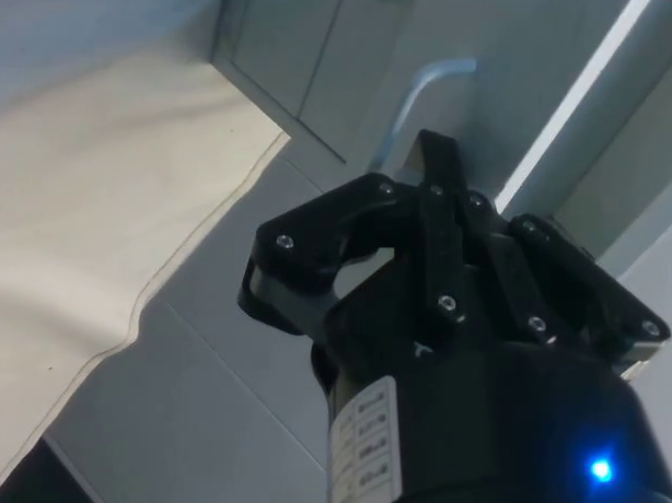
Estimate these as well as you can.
How far is the spot at pixel (273, 136) from me, looking through this camera? Answer: around 69.8 cm
Distance of the spot at pixel (216, 61) from camera < 130 cm? Write 1 for yes and 0 for no. Answer: 1
depth of the spot at pixel (587, 125) Answer: around 36.0 cm
I'm wondering how far the spot at pixel (587, 125) is from the spot at pixel (217, 475). Answer: around 117.5 cm
Based on this photo, what's the distance between the spot at pixel (273, 136) and the spot at pixel (216, 61)? Answer: around 16.0 cm
